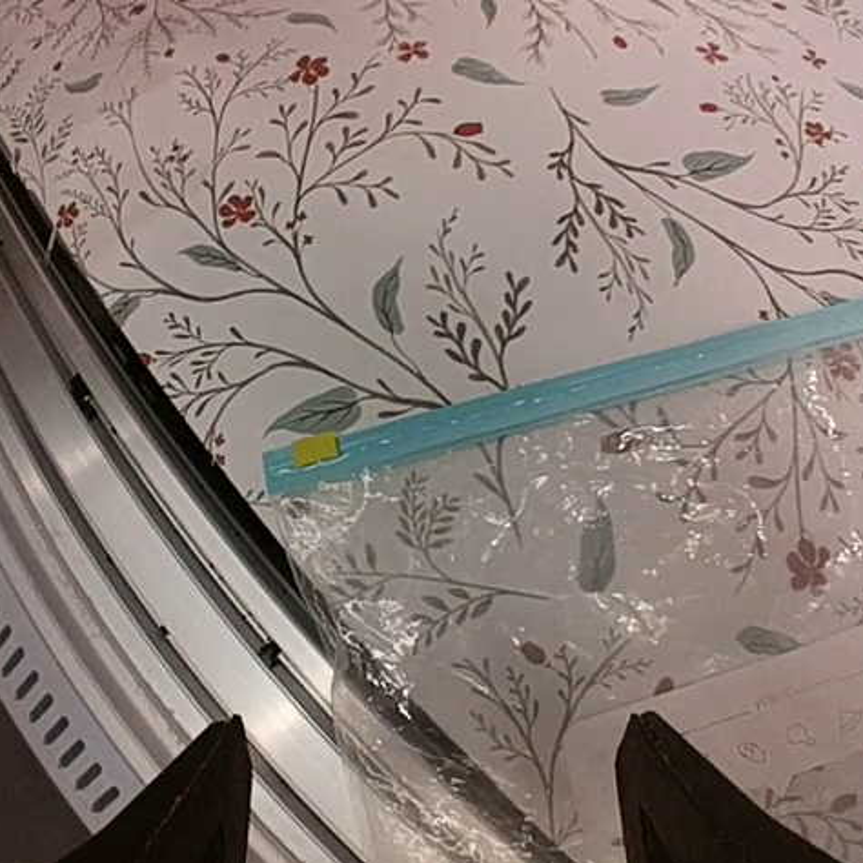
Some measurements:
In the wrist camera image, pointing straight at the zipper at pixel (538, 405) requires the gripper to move up.
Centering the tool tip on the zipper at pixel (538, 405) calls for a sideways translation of 3.5 cm right.
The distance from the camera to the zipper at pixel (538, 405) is 19.4 cm.
